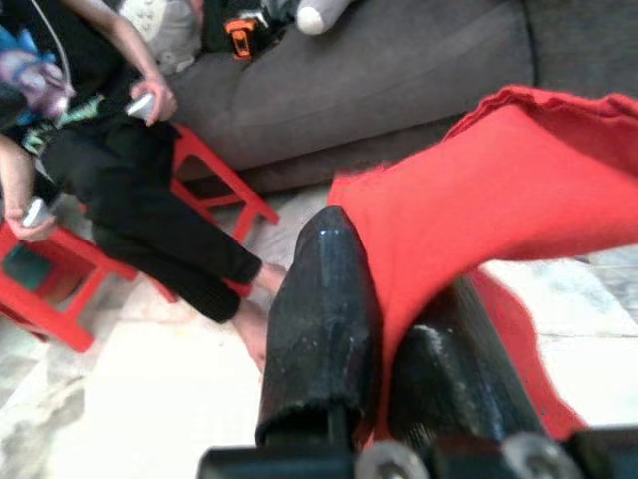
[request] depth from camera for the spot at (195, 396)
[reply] The depth is 101.6 centimeters.
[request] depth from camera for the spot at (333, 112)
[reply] The depth is 92.1 centimeters.
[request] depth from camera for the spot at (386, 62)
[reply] The depth is 82.7 centimeters.
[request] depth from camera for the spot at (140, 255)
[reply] The depth is 83.9 centimeters.
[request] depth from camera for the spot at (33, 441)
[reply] The depth is 116.5 centimeters.
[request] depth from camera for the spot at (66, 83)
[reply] The depth is 87.1 centimeters.
